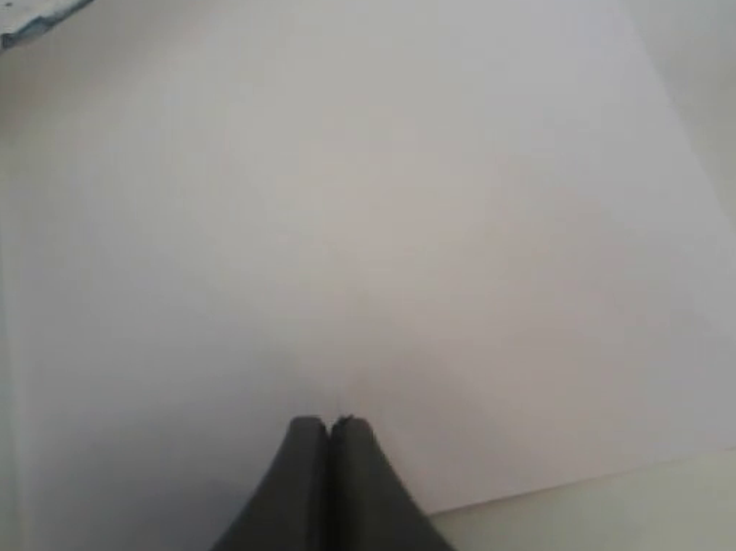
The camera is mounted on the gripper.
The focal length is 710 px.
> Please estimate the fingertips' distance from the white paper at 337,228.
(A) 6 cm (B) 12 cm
A
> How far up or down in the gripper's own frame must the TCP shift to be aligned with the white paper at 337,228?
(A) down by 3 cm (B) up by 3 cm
B
